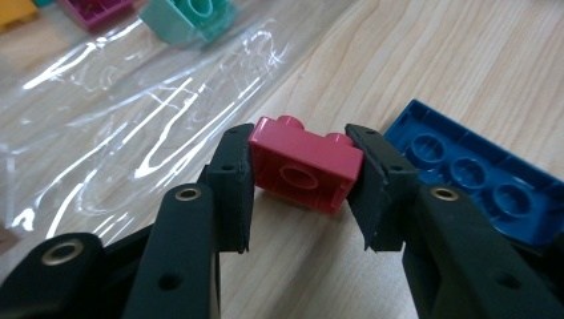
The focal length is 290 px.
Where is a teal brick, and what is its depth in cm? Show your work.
Location: (189, 17)
Opposite edges: (146, 23), (230, 23)
Span in pixels = 230 - 146 = 84 px
Physical span ~ 4.4 cm
Distance from the camera = focal length * physical span / span in pixels = 290 * 4.4 / 84 = 15.2 cm
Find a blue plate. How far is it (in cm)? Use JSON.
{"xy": [480, 177], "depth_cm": 10.6}
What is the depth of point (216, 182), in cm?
7.5
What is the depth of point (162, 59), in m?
0.149
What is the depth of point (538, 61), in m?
0.150
